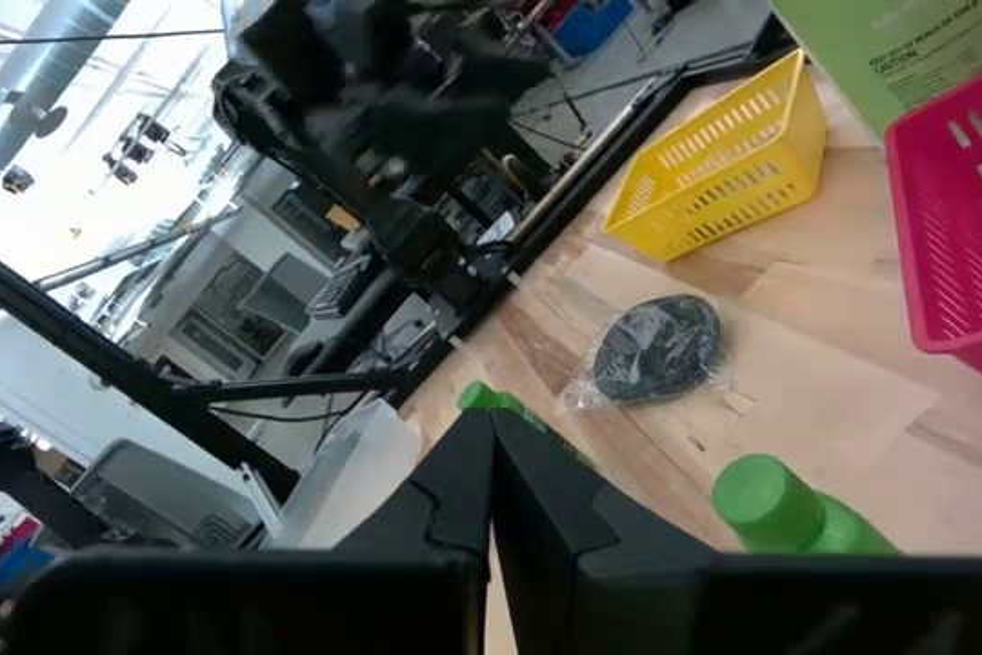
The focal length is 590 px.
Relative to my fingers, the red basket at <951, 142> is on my right.
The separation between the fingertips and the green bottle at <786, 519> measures 4 inches.
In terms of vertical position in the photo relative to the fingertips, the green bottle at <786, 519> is further down.
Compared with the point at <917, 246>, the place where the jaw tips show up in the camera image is lower.
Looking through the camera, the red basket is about 11 inches away.
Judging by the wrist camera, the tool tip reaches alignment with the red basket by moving up.
